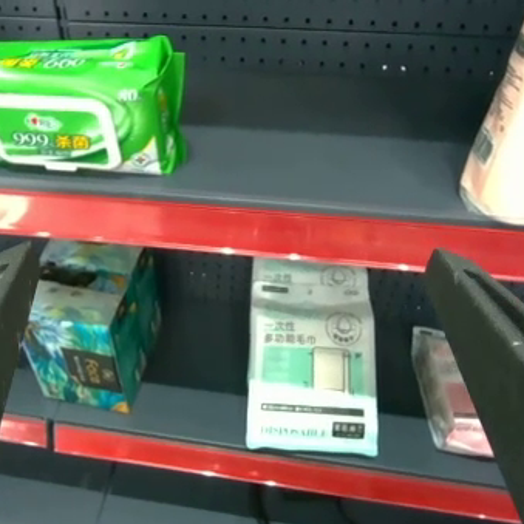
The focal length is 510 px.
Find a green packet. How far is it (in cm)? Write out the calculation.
Location: (68, 102)
Edge pixels: (56, 42), (58, 169)
Span in the image = sqrt((58 - 56)**2 + (169 - 42)**2) = 127 px
True span ~ 10.0 cm
Depth = focal length * true span / span in the image = 510 * 10.0 / 127 = 40.2 cm
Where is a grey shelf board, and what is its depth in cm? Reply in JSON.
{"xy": [343, 146], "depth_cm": 48.4}
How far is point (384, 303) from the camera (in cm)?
81.1
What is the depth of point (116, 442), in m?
0.663
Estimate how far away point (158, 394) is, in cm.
71.1
